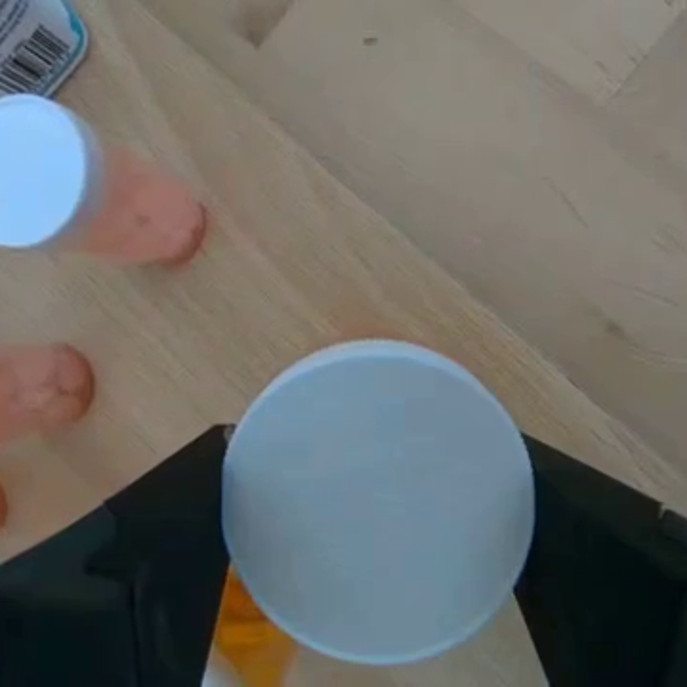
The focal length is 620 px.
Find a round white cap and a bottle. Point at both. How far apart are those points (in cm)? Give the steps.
Round white cap: pixel (27, 155), depth ~ 10.7 cm
Bottle: pixel (48, 193), depth ~ 10.7 cm
Difference across the image ~ 0.8 cm
Depth difference = 10.7 - 10.7 = 0.0 cm
Straight-line distance = sqrt(difference across the image**2 + depth difference**2) = sqrt(0.8**2 + 0.0**2) = 0.8 cm
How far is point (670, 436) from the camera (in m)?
0.187
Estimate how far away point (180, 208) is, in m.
0.151
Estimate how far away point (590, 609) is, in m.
0.074
